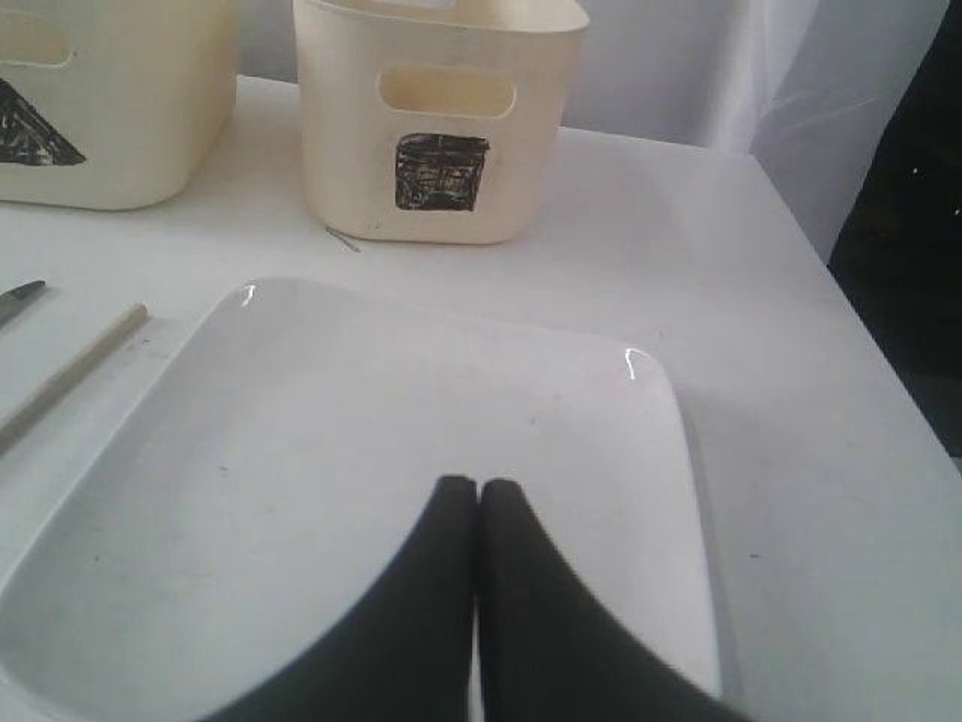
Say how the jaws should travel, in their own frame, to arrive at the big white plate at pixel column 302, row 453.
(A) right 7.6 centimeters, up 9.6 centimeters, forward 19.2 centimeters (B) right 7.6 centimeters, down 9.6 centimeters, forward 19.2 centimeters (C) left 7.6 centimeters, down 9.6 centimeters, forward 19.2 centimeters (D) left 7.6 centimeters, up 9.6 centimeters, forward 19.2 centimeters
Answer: C
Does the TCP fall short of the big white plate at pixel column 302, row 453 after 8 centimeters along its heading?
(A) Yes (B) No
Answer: A
